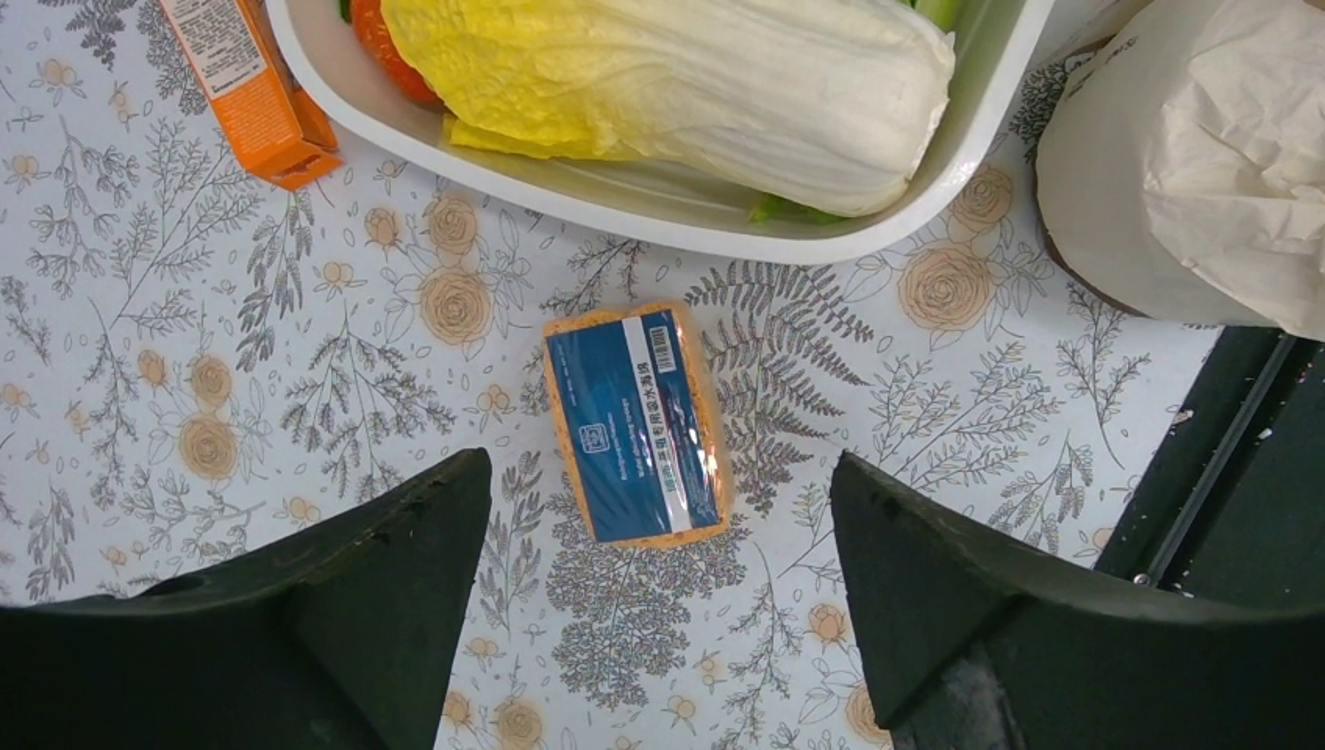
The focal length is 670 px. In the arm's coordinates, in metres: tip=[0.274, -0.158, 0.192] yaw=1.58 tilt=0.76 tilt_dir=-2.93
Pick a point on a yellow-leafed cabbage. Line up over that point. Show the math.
Yellow-leafed cabbage: at (775, 92)
Going straight down, the gripper lands at: (732, 370)
Error right in the image ~ 0.022 m
Error up in the image ~ 0.100 m
Image right, in the arm's axes = (cos(yaw), sin(yaw)) = (cos(1.58), sin(1.58)) = (-0.009, 1.000)
Image up, in the arm's axes = (-sin(yaw), cos(yaw)) = (-1.000, -0.009)
Move = error right * image right + error up * image up = 0.022 * (-0.009, 1.000) + 0.100 * (-1.000, -0.009) = (-0.100, 0.021) m
Target = tip + move = (0.274, -0.158) + (-0.100, 0.021) = (0.174, -0.137) m
Distance to move = sqrt((-0.100)**2 + 0.021**2) = 0.102 m
Lined up before the move (within 0.02 m)? 0.102 >= 0.02, so no
